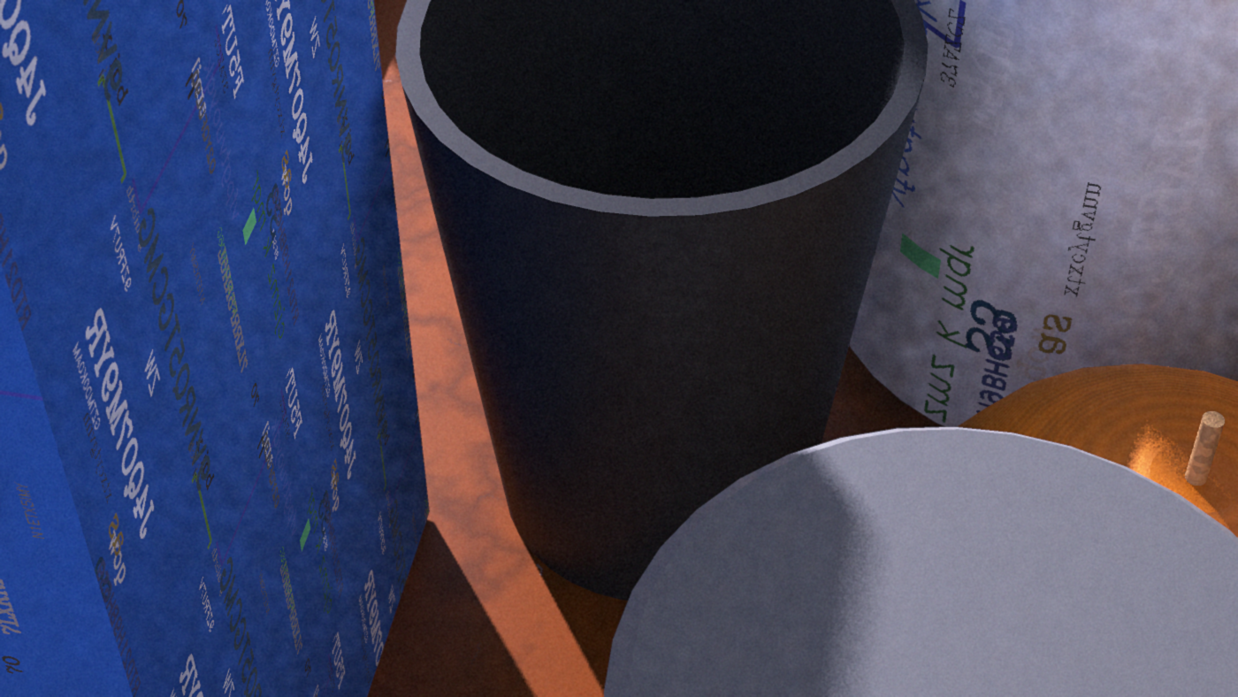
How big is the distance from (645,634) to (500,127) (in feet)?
0.478

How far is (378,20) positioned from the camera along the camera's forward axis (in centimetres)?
41.2

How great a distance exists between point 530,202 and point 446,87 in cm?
3.9

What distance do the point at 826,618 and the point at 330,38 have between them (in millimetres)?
105

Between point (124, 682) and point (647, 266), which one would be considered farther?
point (647, 266)

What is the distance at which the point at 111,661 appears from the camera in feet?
0.660

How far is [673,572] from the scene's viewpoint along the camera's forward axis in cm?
16.8

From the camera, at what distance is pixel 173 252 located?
199 millimetres

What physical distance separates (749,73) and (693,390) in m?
0.055

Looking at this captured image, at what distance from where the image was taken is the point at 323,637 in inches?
10.75

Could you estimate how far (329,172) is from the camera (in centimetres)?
24.6

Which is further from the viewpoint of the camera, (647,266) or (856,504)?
(647,266)

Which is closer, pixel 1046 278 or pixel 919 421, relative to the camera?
pixel 1046 278

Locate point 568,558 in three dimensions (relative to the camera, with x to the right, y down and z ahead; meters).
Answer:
(-0.008, 0.031, 0.311)

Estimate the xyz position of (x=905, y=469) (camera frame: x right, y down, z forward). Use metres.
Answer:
(0.024, 0.010, 0.176)

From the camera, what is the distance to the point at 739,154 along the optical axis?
1.020ft

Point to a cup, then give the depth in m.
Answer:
[645, 296], 0.255 m

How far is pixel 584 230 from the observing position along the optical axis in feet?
0.811
